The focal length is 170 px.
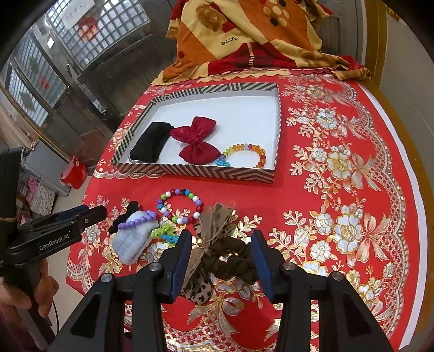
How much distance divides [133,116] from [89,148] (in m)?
1.527

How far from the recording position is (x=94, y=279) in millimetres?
234

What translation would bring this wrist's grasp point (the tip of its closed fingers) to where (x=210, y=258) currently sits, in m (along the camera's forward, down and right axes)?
(0.056, 0.041, -0.011)

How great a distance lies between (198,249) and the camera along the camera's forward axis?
19.0cm

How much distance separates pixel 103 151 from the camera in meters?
1.390

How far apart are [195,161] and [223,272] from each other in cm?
17.4

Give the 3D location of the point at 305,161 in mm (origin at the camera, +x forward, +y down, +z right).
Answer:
(231, -47, 133)

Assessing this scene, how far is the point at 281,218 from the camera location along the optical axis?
20.5 cm

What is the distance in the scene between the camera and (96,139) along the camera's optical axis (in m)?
1.212

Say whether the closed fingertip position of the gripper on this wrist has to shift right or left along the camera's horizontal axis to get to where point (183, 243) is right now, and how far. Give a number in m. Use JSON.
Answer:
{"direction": "left", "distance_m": 0.024}

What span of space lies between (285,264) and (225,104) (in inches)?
13.73

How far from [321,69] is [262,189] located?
0.445 m

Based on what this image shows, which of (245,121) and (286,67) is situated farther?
(286,67)

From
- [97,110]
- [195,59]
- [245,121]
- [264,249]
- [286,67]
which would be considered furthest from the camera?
[97,110]

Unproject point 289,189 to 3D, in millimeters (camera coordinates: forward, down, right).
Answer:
(220, -4, 99)

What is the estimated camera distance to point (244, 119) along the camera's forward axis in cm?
29.8

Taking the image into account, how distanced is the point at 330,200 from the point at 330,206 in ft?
0.033

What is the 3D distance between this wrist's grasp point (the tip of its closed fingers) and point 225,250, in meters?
0.070

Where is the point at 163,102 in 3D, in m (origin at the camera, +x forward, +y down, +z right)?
(0.398, -0.250, -0.153)

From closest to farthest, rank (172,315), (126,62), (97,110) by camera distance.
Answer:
1. (172,315)
2. (126,62)
3. (97,110)

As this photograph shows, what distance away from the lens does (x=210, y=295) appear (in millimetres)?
183

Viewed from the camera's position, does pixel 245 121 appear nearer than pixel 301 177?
No

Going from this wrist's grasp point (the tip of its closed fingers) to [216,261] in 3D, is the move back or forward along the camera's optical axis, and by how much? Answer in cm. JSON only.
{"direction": "forward", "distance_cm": 5.4}

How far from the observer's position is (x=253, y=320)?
0.511ft

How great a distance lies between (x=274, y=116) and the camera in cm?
28.4

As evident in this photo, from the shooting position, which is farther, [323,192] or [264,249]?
[323,192]

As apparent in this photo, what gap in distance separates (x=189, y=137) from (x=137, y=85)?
881 millimetres
